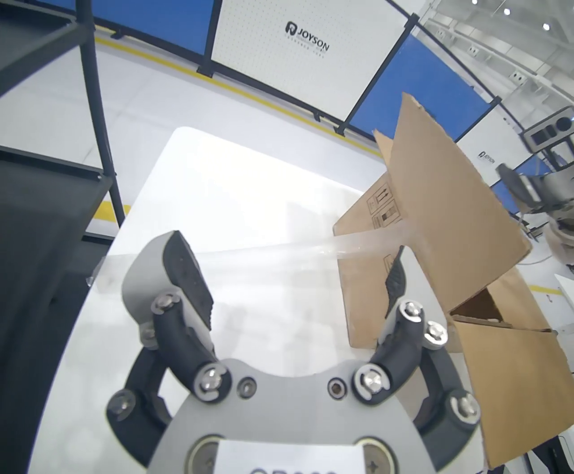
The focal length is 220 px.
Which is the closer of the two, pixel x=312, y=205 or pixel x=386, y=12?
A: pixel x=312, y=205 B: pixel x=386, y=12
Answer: A: pixel x=312, y=205
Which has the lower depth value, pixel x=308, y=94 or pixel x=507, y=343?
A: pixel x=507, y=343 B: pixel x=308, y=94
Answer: A: pixel x=507, y=343
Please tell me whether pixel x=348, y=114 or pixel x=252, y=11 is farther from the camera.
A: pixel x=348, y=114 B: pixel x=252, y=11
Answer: A: pixel x=348, y=114
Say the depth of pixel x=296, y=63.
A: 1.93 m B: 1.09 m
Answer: A: 1.93 m
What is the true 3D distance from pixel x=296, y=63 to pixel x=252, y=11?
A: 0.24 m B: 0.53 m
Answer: B: 0.53 m
